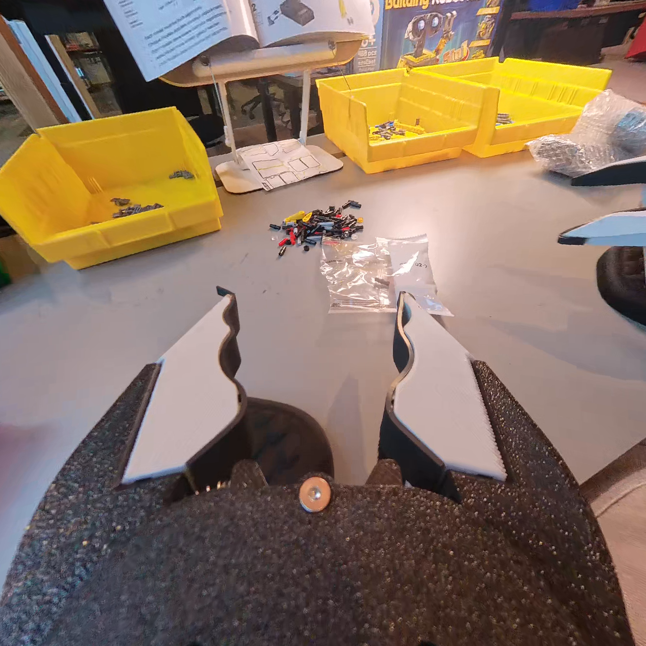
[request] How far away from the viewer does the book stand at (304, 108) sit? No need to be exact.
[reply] 0.50 m
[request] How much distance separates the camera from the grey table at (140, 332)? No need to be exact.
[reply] 0.27 m
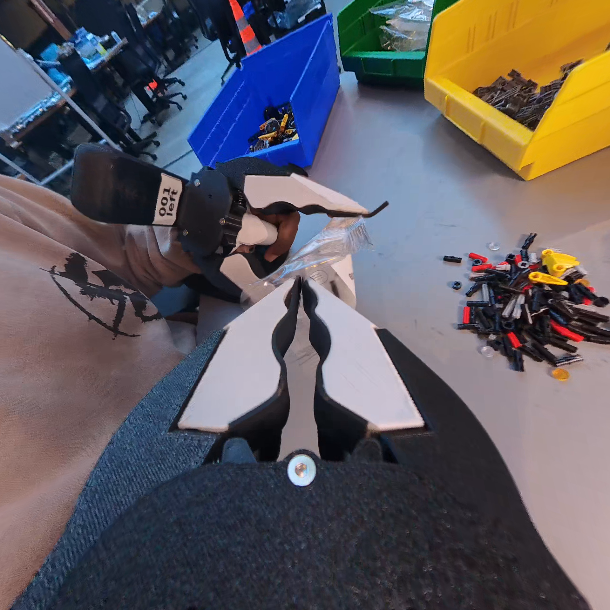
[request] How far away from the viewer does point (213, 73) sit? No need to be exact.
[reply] 3.89 m
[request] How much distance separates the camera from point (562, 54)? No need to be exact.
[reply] 0.32 m
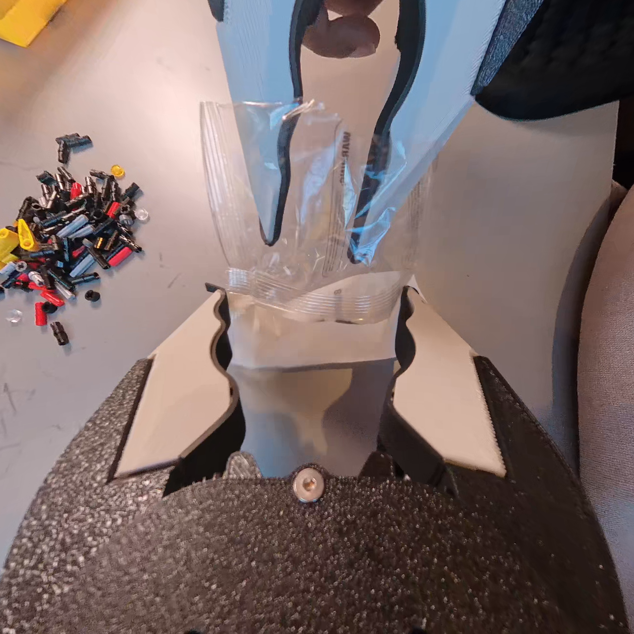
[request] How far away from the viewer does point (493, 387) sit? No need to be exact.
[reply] 0.08 m
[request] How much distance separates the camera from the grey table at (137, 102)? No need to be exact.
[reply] 0.21 m
